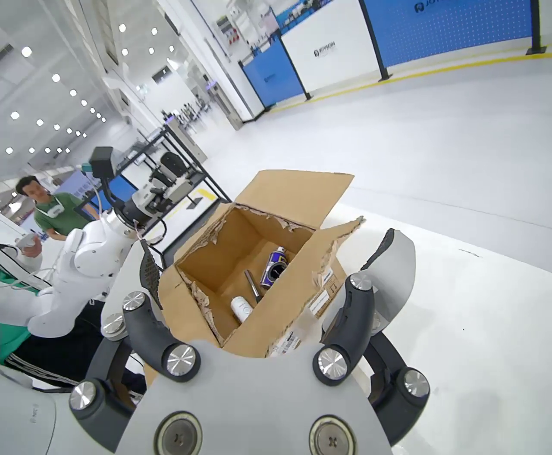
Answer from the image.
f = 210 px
**Question:** For my depth test, please say which of the spot at column 397, row 28 and the spot at column 335, row 43 is the farther object.
**Answer:** spot at column 335, row 43

**Question:** Need depth of the spot at column 354, row 29 from the camera. In meters, please.
**Answer:** 2.38

**Question:** What's the depth of the spot at column 359, row 113 in this frame, in meters?
**Answer:** 2.32

**Question:** Quick one: the spot at column 416, row 56 or the spot at column 448, row 153, which is farther out from the camera?
**Answer:** spot at column 416, row 56

**Question:** Between the spot at column 416, row 56 and the spot at column 336, row 112, how far is it, in meters?
**Answer:** 1.05

**Question:** Is the spot at column 336, row 112 more distant from the camera than 1 metre? Write 1 for yes and 0 for no.
**Answer:** 1

**Question:** What's the distance between the spot at column 335, row 43 and the spot at column 397, row 28, in meters?
**Answer:** 0.88

